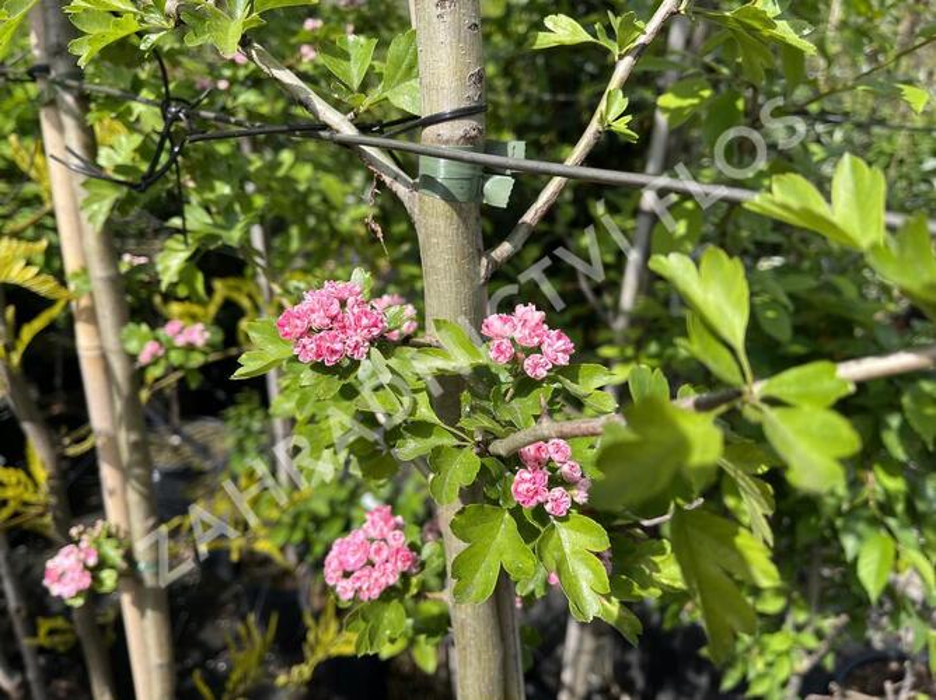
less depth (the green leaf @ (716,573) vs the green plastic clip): The green leaf
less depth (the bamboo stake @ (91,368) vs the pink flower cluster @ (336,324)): The pink flower cluster
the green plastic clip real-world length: 5.2 centimeters
